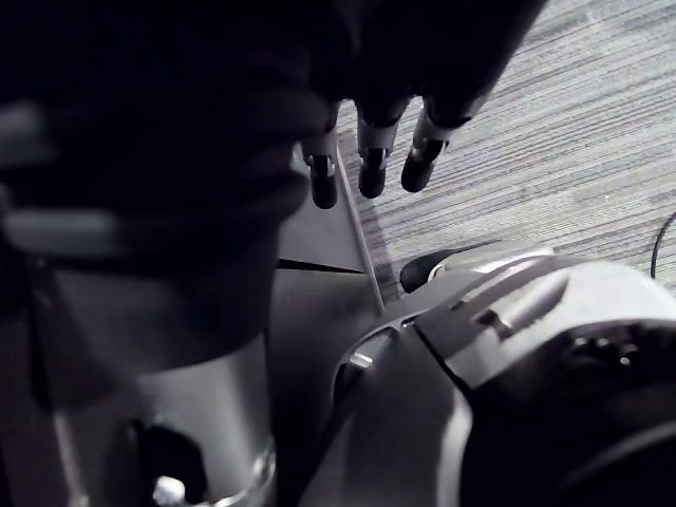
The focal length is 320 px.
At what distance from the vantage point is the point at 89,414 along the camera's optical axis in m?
0.065

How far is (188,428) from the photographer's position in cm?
6.9

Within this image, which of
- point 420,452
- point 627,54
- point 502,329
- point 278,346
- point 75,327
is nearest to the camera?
point 75,327

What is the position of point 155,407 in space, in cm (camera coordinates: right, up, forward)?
(-3.6, -2.9, 6.6)

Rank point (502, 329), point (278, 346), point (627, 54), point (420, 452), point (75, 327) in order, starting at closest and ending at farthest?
1. point (75, 327)
2. point (420, 452)
3. point (502, 329)
4. point (278, 346)
5. point (627, 54)

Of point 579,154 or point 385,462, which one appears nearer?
point 385,462

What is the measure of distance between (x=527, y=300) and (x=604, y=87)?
0.618 metres

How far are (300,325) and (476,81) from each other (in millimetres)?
135

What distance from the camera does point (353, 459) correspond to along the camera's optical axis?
0.114 metres

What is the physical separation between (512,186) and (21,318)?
64.2 centimetres

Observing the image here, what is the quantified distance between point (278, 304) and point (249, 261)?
9.4cm

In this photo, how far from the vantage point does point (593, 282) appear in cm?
12.6

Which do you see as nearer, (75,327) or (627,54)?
(75,327)

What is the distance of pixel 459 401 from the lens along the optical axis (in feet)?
0.344

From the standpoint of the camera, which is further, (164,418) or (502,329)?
(502,329)

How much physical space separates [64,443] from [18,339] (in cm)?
2.4

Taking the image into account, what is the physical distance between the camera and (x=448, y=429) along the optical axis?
0.100 meters

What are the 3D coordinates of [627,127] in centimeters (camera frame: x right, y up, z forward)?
(48.3, 22.4, 50.8)

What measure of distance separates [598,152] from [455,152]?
0.727 ft

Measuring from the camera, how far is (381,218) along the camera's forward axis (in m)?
0.621

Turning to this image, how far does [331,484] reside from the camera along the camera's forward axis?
4.40 inches

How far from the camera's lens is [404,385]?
126 mm

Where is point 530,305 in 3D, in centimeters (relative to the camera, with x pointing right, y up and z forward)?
(7.9, -1.6, 12.5)
